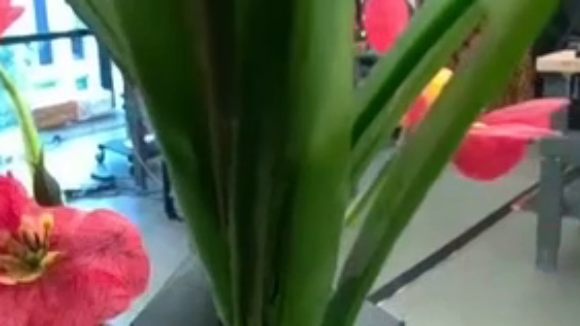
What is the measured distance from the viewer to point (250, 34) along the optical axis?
0.07m

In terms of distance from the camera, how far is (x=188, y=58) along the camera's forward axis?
7.2 centimetres

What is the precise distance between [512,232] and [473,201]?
1.589 feet

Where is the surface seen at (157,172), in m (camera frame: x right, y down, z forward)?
(-0.806, 0.055, 3.978)

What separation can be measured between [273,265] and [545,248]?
299.2 centimetres

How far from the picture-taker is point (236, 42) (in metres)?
0.07

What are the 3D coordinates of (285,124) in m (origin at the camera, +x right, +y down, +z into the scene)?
(-0.001, -0.004, 0.075)

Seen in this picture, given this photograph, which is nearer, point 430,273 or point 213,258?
point 213,258

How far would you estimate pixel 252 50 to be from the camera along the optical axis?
7.2cm

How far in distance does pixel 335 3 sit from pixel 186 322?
0.04 m

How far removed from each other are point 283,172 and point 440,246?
3.12 meters

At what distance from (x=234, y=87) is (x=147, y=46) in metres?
0.01

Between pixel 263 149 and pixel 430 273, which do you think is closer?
pixel 263 149

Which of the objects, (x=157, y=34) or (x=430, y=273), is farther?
(x=430, y=273)

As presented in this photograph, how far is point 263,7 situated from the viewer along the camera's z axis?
0.07 metres

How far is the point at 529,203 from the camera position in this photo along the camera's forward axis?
364.2 centimetres

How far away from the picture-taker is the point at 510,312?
8.135ft

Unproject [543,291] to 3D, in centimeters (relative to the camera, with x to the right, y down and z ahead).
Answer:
(92.6, 47.9, 263.9)

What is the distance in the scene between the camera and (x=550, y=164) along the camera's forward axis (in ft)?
9.31

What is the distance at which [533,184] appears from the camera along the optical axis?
396.0 centimetres
